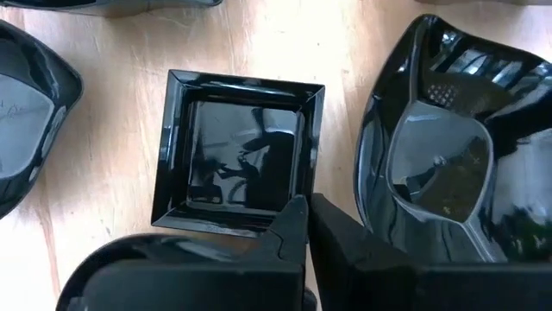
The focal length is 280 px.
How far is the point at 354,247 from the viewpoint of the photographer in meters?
0.06

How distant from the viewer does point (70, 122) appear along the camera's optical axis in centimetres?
12.4

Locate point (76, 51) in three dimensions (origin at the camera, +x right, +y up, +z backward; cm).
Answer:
(-9.1, 4.8, -12.5)

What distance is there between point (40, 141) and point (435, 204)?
0.493ft

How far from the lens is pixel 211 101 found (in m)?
0.12

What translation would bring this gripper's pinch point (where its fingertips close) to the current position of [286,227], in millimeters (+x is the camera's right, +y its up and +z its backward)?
(-8, 0, 35)

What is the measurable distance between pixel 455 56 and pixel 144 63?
0.13 metres

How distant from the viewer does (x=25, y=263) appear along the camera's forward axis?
0.12 meters

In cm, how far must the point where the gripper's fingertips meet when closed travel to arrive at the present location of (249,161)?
3.0

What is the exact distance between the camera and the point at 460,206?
0.11 m

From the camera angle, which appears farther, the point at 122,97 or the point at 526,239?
the point at 122,97

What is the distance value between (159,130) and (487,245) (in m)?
0.14

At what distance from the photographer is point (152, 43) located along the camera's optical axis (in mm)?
125

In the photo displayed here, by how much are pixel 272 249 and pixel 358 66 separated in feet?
0.30

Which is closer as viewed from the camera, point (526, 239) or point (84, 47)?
point (526, 239)

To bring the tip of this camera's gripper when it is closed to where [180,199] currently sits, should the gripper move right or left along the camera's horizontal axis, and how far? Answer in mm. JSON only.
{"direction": "left", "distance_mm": 52}

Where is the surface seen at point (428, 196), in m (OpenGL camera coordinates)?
(0.060, -0.016, -0.110)

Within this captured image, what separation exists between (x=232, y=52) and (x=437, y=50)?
84 millimetres

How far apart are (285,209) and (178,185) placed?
5.6cm

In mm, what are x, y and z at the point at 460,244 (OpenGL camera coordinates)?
(71, -34, -107)

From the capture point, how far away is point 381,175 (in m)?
0.11

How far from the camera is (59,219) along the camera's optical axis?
0.12 meters

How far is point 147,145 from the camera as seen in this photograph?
12.3 cm

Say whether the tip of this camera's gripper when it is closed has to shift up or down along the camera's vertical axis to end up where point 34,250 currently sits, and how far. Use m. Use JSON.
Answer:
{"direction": "down", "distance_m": 0.023}
